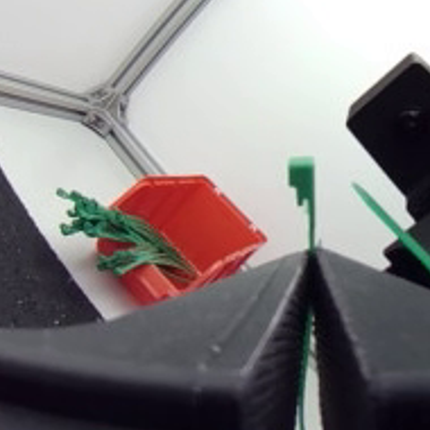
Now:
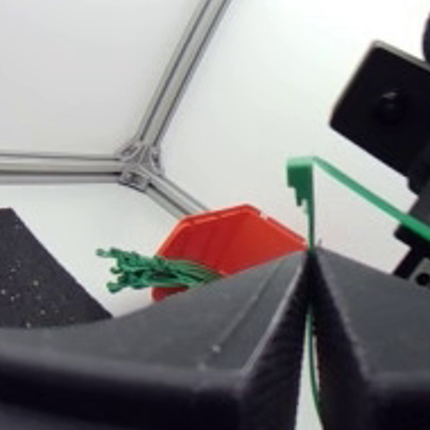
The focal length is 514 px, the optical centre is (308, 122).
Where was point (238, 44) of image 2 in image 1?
[231, 18]
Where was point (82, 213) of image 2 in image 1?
[42, 146]
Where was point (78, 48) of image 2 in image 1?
out of view
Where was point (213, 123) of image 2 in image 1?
[187, 88]
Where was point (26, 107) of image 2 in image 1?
[13, 28]
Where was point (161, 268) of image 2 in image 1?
[117, 221]
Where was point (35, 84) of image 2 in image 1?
[27, 8]
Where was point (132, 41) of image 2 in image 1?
out of view
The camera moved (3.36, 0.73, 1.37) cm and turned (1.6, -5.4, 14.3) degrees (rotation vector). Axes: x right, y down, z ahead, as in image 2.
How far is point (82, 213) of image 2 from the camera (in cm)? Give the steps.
Match in image 1: (42, 146)
Lens distortion: too large to triangulate
Depth ≈ 73.0 cm
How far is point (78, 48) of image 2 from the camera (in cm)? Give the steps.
Match in image 1: out of view, so can't triangulate
Depth ≈ 74.7 cm
